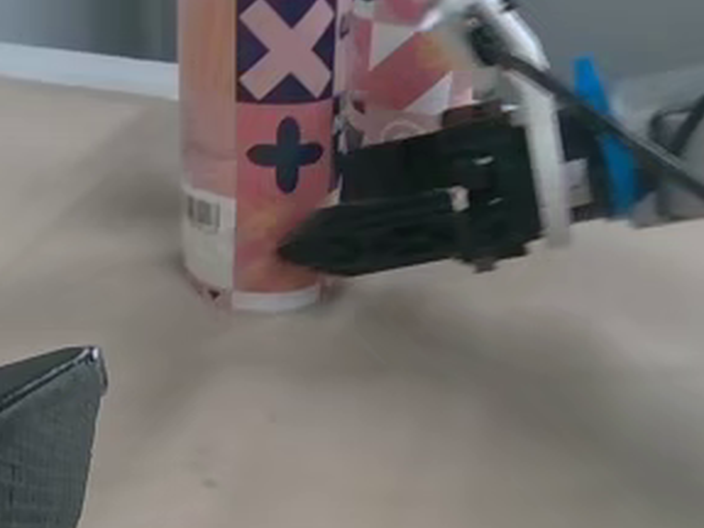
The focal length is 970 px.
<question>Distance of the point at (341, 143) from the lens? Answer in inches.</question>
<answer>15.9 inches</answer>
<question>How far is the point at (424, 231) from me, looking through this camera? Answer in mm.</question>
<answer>376 millimetres</answer>
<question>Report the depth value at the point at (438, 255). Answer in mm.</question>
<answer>378 millimetres</answer>
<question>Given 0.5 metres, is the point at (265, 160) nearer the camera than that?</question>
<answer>yes</answer>
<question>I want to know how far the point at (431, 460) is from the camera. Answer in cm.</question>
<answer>34.5 centimetres</answer>
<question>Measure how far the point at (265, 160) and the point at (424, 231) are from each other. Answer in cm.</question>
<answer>6.7 centimetres</answer>
